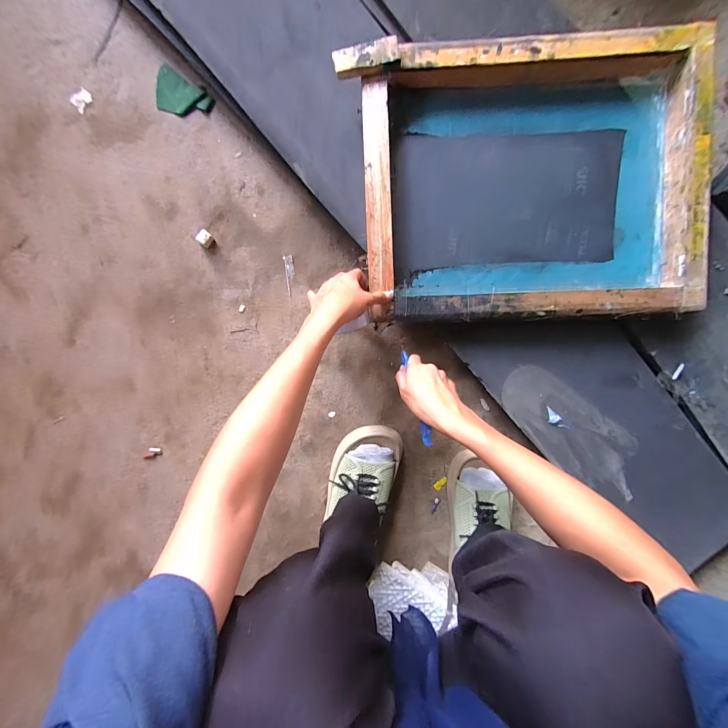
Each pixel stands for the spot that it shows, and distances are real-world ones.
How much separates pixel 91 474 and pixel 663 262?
3.157ft

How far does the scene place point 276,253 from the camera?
0.530 meters

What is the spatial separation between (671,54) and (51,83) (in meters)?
0.910

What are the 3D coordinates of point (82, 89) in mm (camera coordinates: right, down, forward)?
(-452, -442, 514)

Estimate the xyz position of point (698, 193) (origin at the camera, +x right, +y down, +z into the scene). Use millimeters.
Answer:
(452, -231, 426)

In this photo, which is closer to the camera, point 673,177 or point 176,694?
point 176,694

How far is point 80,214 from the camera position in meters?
0.517

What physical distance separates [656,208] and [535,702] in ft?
2.003

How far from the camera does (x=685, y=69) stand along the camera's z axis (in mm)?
426

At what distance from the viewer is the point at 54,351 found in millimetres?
521

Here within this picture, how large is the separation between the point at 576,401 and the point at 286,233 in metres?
0.540

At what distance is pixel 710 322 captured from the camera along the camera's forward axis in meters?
0.464

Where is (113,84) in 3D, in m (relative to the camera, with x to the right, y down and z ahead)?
(-0.404, -0.450, 0.514)

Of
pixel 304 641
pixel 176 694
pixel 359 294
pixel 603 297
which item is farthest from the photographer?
pixel 603 297

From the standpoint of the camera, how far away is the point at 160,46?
0.504 meters

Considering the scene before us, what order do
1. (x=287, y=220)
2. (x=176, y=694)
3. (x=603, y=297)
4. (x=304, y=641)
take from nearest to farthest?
1. (x=176, y=694)
2. (x=304, y=641)
3. (x=603, y=297)
4. (x=287, y=220)

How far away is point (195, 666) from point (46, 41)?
0.854 meters

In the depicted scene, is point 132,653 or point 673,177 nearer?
point 132,653

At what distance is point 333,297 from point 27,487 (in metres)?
0.617

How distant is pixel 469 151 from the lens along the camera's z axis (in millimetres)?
468

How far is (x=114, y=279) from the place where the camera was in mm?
520

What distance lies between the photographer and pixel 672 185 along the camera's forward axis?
44.8cm

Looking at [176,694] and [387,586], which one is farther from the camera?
[387,586]
